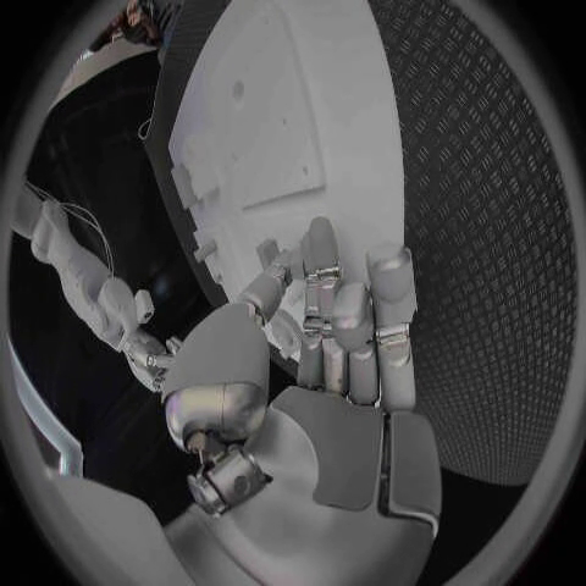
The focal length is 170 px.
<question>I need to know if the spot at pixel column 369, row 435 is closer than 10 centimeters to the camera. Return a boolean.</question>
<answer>true</answer>
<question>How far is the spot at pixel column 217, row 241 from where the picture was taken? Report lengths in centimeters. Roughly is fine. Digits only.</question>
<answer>24</answer>
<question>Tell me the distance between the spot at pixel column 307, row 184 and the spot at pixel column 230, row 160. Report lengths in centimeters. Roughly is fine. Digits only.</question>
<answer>9</answer>
